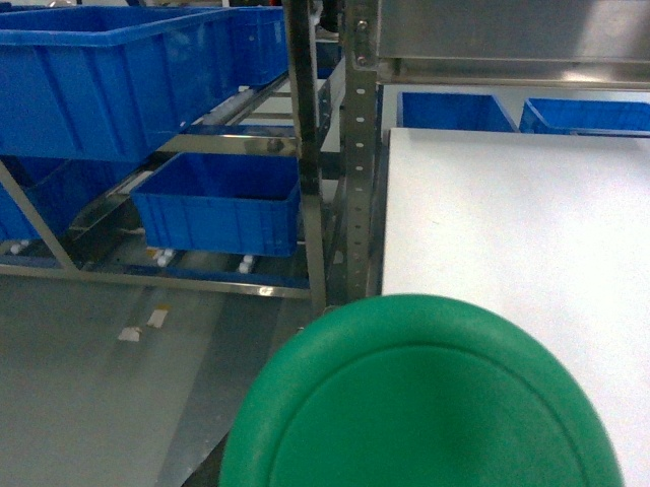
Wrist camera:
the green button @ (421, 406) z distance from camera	8.2 cm
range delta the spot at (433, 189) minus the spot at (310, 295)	-54.1 cm
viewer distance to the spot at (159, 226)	109.5 cm
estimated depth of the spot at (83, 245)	110.6 cm
